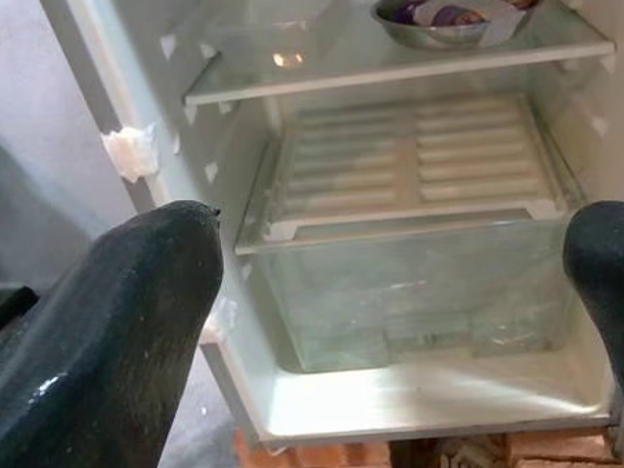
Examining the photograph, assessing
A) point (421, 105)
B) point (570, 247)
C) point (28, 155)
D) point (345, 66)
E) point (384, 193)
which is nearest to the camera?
point (570, 247)

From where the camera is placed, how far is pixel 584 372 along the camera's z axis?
635 millimetres

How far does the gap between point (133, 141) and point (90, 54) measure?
0.069 meters

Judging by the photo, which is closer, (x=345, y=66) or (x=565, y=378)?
(x=345, y=66)

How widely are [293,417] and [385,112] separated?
39.9cm

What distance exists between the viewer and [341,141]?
2.290 ft

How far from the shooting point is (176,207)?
0.095 metres

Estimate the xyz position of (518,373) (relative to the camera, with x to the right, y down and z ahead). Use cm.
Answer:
(24.9, 16.8, 67.0)

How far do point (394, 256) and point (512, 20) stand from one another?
0.266 m

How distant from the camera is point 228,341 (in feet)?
1.930

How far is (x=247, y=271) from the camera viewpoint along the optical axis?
0.624 meters

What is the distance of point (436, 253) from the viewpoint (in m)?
0.595

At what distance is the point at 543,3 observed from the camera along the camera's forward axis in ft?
1.555

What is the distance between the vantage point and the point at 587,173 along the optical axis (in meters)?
0.534

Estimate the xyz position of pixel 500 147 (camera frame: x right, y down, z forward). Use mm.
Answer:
(215, -99, 622)

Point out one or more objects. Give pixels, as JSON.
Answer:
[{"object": "clear crisper drawer", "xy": [402, 290]}]

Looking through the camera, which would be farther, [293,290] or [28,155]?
[28,155]

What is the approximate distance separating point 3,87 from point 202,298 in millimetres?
973
